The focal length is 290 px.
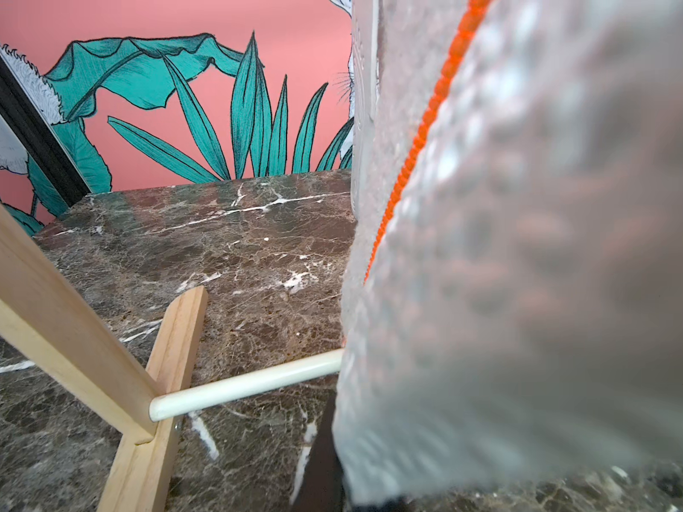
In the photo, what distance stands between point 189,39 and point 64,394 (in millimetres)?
422

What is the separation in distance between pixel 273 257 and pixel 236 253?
47 millimetres

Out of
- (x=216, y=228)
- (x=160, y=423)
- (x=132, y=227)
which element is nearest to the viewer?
(x=160, y=423)

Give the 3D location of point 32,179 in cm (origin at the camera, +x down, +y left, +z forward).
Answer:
(-11.5, 49.5, 46.7)

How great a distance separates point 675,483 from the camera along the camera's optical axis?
143 millimetres

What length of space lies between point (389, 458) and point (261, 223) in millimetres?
338

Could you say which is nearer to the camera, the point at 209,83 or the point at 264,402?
the point at 264,402

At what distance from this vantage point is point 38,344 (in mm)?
122

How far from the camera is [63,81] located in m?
0.430

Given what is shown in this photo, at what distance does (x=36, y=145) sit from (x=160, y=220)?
0.262 metres

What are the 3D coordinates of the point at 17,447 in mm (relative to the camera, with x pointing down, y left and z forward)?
(118, 213, 197)

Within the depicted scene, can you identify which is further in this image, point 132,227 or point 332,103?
point 332,103

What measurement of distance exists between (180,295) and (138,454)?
0.470 ft

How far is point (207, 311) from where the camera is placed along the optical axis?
0.268 metres

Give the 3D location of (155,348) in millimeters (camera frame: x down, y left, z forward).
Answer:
(67, 145, 229)

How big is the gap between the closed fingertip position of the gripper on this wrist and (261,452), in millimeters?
113

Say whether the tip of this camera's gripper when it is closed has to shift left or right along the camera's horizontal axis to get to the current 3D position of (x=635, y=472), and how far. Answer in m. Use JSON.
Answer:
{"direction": "right", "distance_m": 0.151}

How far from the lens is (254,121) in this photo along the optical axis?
0.463 m

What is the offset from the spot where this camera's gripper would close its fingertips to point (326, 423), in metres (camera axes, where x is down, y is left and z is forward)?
(-0.004, 0.006, -0.015)

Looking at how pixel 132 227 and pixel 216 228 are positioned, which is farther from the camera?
pixel 132 227

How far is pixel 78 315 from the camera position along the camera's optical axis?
14.1 centimetres

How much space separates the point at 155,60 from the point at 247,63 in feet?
0.437

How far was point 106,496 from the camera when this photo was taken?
15.9cm

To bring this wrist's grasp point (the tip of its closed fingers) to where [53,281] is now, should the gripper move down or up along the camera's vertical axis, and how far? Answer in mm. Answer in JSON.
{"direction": "up", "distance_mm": 37}

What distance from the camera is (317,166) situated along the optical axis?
505mm

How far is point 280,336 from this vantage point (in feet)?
0.780

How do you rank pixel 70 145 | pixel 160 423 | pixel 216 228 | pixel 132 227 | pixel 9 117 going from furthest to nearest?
pixel 70 145 > pixel 9 117 > pixel 132 227 > pixel 216 228 > pixel 160 423
